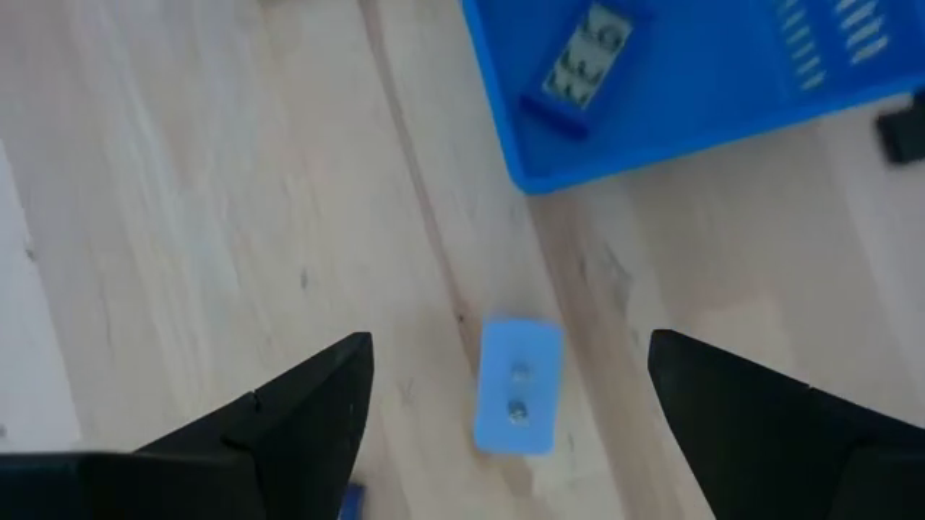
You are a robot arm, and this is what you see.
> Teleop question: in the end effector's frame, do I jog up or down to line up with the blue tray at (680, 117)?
Up
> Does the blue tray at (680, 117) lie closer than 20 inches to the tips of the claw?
Yep
